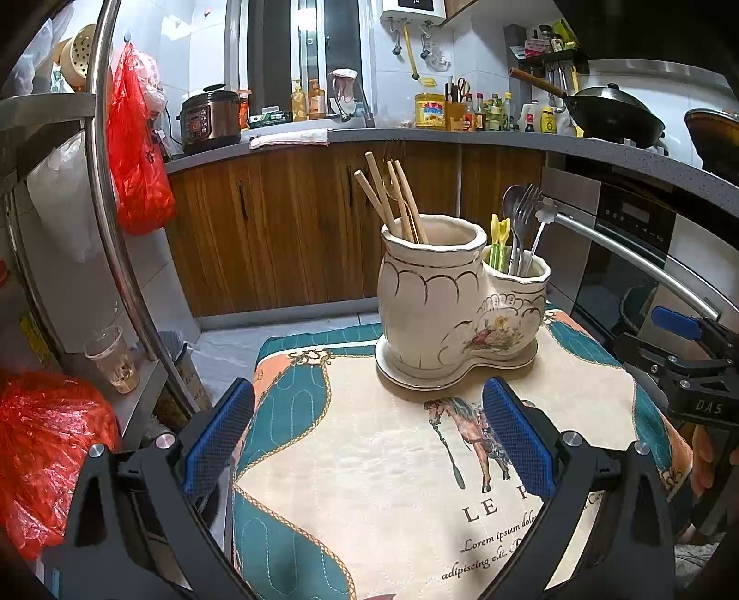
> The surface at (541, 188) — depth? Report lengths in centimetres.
58 centimetres
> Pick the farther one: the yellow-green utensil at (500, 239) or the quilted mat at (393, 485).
the yellow-green utensil
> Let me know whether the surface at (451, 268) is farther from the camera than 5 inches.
yes
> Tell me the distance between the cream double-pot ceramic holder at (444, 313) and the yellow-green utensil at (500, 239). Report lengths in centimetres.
13 centimetres
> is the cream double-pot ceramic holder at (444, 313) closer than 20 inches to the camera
yes
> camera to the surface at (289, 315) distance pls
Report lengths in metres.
1.22 metres
